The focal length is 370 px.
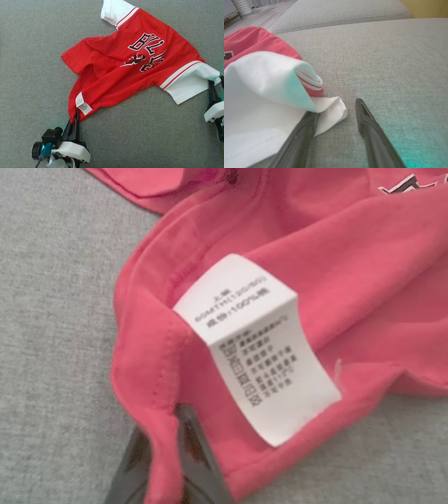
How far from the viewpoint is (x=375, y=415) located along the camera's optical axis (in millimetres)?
123

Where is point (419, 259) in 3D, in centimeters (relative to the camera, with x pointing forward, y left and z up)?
(15.0, -7.1, 2.7)

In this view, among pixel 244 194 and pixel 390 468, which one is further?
pixel 244 194

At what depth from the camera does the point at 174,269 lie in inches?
5.12

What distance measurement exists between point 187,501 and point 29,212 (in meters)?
0.128

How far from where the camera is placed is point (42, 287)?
0.376ft

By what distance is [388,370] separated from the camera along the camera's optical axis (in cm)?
12.2

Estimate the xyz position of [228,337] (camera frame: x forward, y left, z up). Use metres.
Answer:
(0.096, -0.001, -0.001)

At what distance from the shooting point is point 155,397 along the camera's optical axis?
3.60 inches

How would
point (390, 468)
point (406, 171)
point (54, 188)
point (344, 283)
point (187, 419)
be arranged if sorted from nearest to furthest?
point (187, 419)
point (390, 468)
point (344, 283)
point (54, 188)
point (406, 171)

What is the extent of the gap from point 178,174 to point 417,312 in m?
0.122

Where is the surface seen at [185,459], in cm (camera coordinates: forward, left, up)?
(7.8, 0.8, -2.7)

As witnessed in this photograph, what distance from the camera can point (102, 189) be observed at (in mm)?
168

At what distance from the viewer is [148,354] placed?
0.307 feet

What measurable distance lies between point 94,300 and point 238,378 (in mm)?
55

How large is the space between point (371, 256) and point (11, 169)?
15.5 cm

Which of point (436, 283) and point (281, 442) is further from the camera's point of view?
point (436, 283)

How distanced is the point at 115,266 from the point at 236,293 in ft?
0.169

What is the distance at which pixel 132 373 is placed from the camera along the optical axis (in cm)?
9.1

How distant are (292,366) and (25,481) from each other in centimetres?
7.3

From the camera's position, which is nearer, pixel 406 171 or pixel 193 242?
pixel 193 242

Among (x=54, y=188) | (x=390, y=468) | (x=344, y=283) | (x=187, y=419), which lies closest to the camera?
(x=187, y=419)

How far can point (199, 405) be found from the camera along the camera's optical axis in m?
0.101
